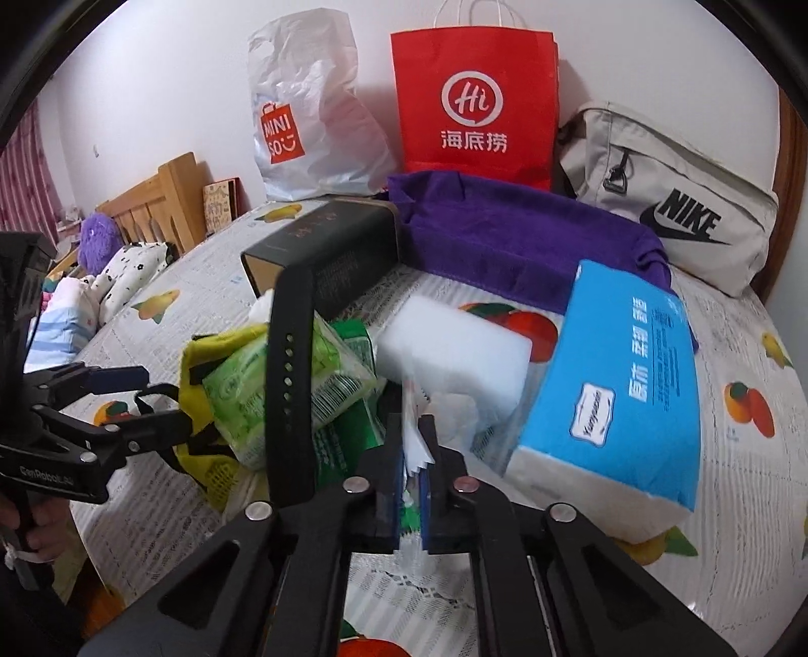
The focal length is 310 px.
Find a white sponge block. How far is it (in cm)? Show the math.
Position in the image: (450, 349)
Edges: (386, 327), (523, 387)
Apparent span = sqrt((523 - 386)^2 + (387 - 327)^2) = 150 px
Physical span: about 8.3 cm
Depth = focal length * physical span / apparent span = 310 * 8.3 / 150 = 17.2 cm
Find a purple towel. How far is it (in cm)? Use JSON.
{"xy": [517, 242], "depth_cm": 31.0}
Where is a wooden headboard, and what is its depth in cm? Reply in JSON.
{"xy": [161, 208], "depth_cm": 77.0}
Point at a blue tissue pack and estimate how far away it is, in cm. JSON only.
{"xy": [610, 441], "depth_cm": 9.6}
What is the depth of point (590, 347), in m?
0.130
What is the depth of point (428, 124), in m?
0.373
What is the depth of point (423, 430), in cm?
10.8
